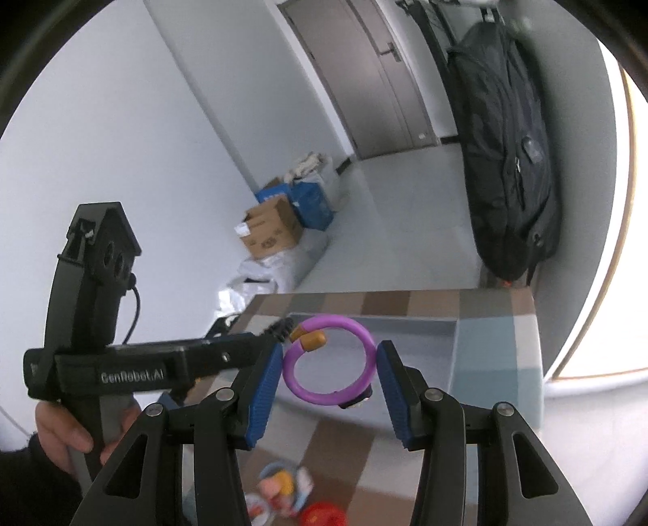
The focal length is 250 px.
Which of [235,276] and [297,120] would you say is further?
[297,120]

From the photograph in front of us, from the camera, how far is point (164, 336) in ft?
2.943

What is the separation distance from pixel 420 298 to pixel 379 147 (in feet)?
7.725

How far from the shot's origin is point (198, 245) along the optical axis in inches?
41.47

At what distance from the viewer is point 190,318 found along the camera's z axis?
1.016 meters

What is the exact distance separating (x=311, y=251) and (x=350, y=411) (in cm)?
103.5

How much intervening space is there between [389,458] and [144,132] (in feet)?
4.371

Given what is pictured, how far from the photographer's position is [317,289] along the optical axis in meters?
1.096

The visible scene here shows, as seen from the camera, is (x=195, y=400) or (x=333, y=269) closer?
(x=195, y=400)

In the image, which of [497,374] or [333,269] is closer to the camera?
[497,374]

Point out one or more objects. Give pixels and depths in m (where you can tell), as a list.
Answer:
- hair tie [370,356]
- door [364,81]: 1.714 m
- purple ring bracelet [324,398]

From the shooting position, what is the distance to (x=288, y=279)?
45.05 inches

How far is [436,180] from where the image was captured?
1.439 m

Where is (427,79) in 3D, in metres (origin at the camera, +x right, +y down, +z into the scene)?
(0.818, -1.729, 1.491)

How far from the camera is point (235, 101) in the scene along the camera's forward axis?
1160 millimetres

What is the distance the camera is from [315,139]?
1.873 metres

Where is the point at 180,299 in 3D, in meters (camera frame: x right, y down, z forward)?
(-0.676, 0.082, 0.977)

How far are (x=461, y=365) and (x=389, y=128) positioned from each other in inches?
94.30
